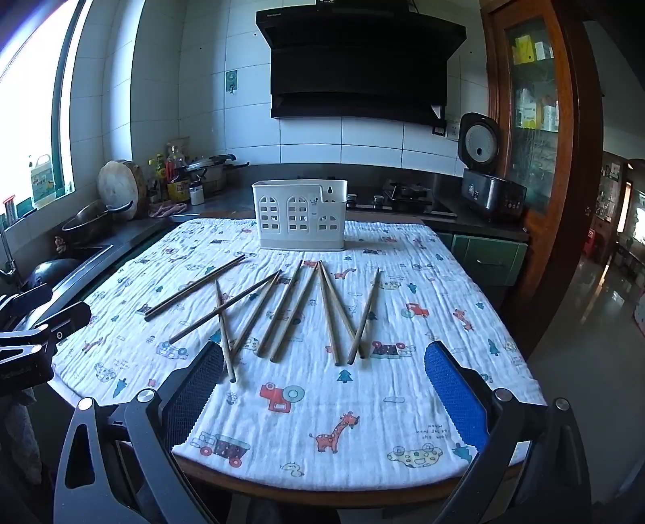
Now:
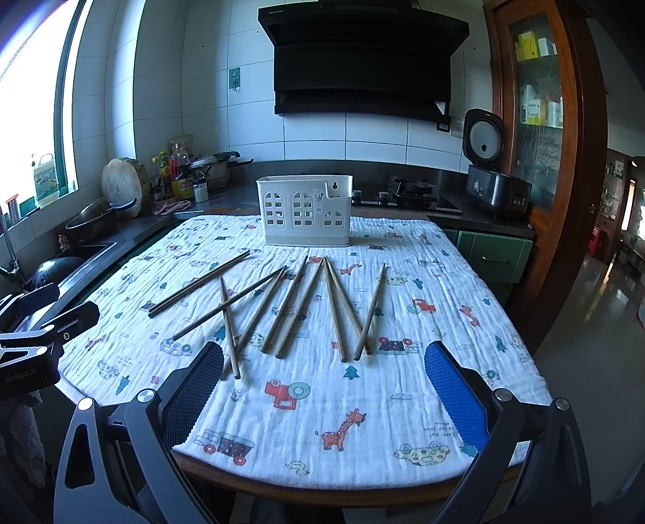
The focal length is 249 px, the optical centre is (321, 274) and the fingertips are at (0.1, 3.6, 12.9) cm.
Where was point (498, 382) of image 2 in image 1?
[490, 385]
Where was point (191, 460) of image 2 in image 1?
[187, 462]
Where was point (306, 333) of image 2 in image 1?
[301, 337]
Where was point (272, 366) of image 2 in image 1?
[267, 369]
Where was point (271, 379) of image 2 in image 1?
[266, 382]
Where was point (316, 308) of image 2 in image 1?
[310, 312]
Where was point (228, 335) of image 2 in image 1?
[224, 338]
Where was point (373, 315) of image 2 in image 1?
[366, 319]
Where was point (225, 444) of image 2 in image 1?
[221, 446]
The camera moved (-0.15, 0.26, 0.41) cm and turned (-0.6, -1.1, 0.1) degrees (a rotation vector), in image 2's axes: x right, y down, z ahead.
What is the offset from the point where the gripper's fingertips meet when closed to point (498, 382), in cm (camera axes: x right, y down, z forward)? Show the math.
Match in image 1: (490, 385)
Lens distortion: too large to triangulate
Depth by eye ≈ 21.4 cm
Right of the camera ≈ 20.5 cm
Down from the camera ≈ 12.5 cm
Offset = (right, down, depth) − fingertips = (20.5, 12.5, 21.4) − (0.1, 3.6, 12.9) = (20.4, 8.9, 8.5) cm
Between the fingers? no
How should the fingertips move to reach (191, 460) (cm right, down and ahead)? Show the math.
Match in image 1: (187, 462)
Lens distortion: too large to triangulate
Depth by eye ≈ 15.3 cm
Right of the camera ≈ -11.7 cm
Down from the camera ≈ 16.8 cm
Offset = (right, down, depth) − fingertips = (-11.7, 16.8, 15.3) − (0.1, 3.6, 12.9) = (-11.8, 13.2, 2.4) cm
Between the fingers? no
